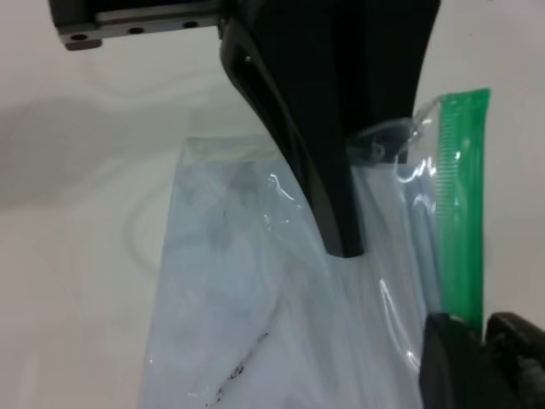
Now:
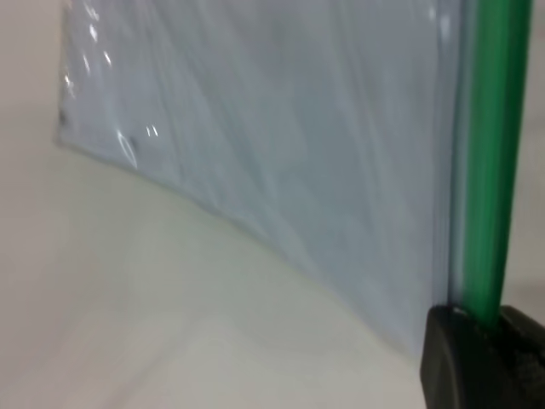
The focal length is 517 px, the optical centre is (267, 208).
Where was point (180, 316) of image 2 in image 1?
out of view
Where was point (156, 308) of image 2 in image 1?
out of view
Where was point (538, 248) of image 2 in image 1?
out of view
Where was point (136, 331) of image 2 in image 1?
out of view
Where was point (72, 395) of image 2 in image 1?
out of view
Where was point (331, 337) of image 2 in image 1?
out of view
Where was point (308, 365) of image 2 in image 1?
out of view
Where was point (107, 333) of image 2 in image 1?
out of view
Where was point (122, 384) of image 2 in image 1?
out of view
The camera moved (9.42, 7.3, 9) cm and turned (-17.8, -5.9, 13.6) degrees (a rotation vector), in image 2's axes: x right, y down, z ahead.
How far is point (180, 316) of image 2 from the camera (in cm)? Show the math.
Same point in image 1: out of view, so can't triangulate
Depth by eye ≈ 20.9 cm
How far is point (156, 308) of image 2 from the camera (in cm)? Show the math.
Same point in image 1: out of view, so can't triangulate
Depth by eye ≈ 21.4 cm
